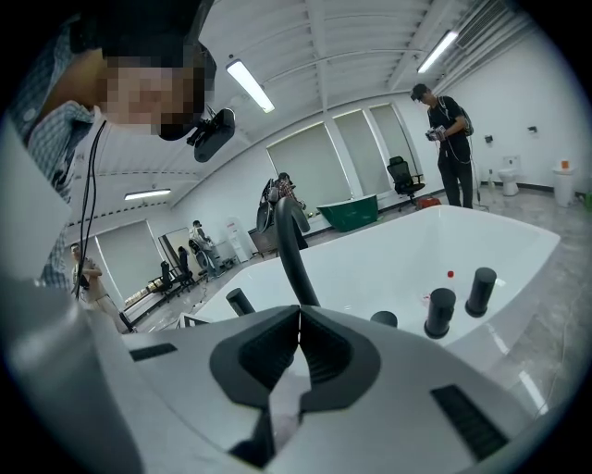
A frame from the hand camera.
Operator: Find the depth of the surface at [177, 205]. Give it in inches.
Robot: Depth: 173 in.
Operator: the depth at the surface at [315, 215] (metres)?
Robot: I'd estimate 3.82 m.
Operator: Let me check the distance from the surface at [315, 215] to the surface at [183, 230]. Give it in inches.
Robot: Straight line: 187 in.
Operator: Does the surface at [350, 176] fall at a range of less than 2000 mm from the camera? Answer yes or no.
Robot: No.
